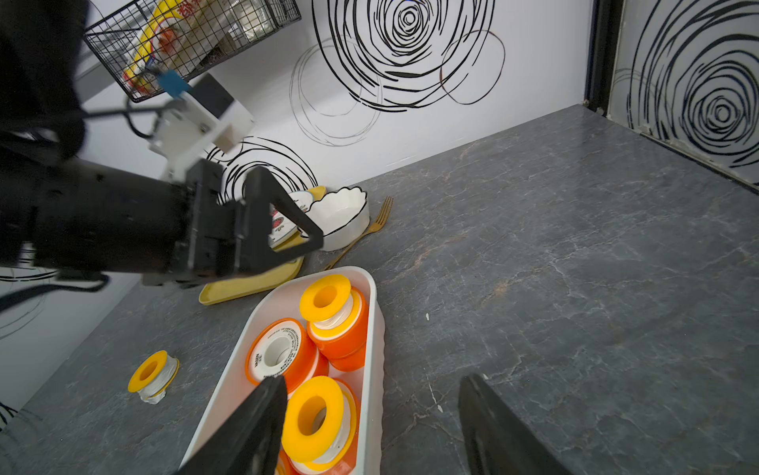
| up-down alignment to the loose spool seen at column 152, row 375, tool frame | Down 9.6in. |
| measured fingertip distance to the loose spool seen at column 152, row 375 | 17.3in. |
